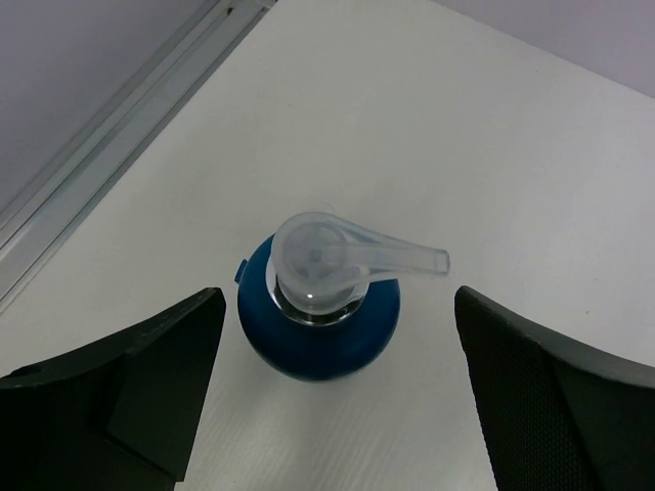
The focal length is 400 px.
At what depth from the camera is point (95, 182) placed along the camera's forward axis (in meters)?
0.312

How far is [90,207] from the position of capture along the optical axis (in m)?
0.301

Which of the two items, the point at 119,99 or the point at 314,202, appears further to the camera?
the point at 119,99

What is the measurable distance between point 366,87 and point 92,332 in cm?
27.5

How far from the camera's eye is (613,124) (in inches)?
12.69

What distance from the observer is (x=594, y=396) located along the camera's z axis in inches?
2.64

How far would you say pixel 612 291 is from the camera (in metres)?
0.274

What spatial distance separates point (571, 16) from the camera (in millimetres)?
314

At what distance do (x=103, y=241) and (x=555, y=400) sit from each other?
0.293 metres

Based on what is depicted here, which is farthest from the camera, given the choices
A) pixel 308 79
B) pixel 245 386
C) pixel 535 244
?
pixel 308 79

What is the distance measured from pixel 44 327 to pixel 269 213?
167 millimetres

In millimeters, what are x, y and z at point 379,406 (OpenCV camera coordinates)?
(29, 99, 246)

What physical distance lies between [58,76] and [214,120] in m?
0.134

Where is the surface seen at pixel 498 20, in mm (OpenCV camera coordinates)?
(146, -198, 348)

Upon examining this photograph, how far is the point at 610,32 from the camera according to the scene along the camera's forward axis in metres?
0.308

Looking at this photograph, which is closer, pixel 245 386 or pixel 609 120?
pixel 245 386

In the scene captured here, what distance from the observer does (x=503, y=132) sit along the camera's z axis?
31.8 centimetres
